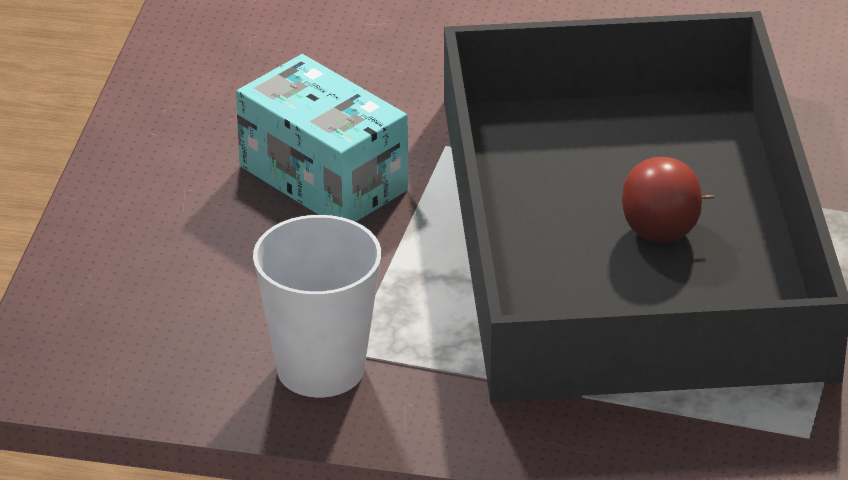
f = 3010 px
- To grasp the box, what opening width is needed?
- It measures about 0.3 feet.
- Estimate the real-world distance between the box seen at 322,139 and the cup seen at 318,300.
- About 0.8 feet, straight-line.
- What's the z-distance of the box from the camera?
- Looks like 7.6 feet.
